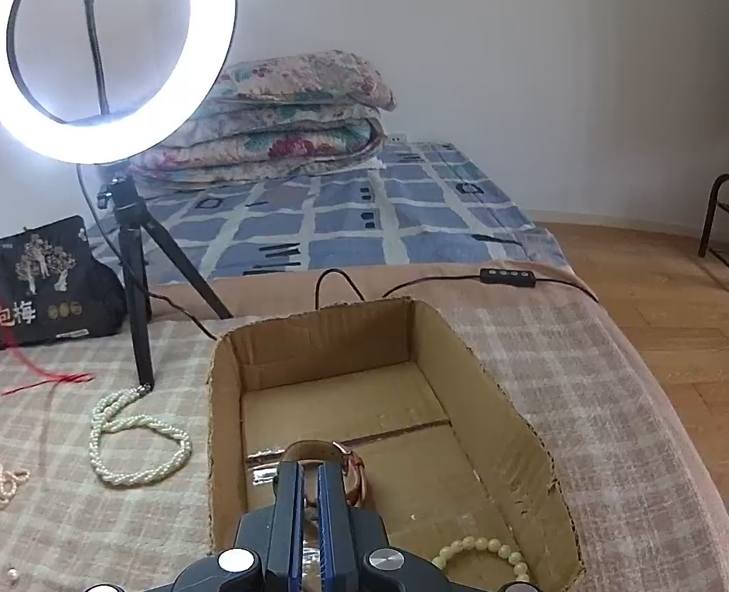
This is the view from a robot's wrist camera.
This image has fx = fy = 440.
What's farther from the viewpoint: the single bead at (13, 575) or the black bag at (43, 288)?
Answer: The black bag.
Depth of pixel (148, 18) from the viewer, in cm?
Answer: 121.7 cm.
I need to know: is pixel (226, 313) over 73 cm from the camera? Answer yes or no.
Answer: No.
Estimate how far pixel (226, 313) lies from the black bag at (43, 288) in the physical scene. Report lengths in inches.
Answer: 9.3 in.
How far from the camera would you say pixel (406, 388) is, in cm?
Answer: 34.4 cm.
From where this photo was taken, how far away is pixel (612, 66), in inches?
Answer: 51.3 in.
